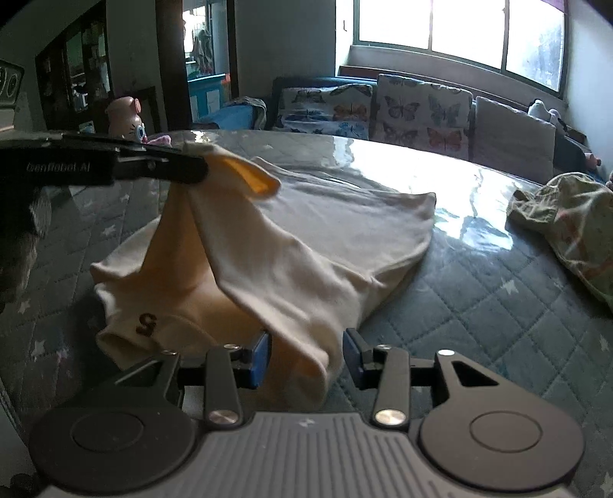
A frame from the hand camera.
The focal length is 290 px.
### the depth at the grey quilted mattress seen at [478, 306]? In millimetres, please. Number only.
222

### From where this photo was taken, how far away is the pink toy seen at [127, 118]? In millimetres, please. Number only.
468

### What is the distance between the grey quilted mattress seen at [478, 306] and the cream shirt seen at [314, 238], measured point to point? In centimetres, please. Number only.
17.8

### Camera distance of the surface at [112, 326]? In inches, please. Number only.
6.8

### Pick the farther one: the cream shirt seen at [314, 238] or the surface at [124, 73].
surface at [124, 73]

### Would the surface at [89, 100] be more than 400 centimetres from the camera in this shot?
Nope.

